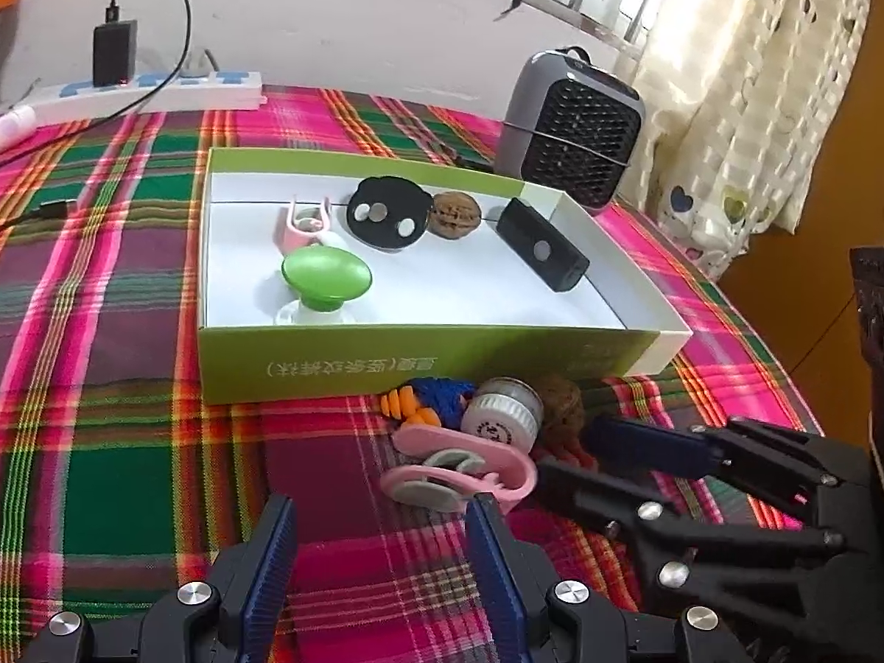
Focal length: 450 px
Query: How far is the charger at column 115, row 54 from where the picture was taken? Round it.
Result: 28 cm.
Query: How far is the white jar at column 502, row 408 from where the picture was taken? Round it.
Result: 15 cm.
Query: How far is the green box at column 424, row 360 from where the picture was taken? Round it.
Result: 16 cm.
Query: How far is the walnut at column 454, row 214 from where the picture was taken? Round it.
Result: 24 cm.
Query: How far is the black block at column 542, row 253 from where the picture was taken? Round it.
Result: 25 cm.
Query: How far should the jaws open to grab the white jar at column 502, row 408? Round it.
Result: 3 cm.
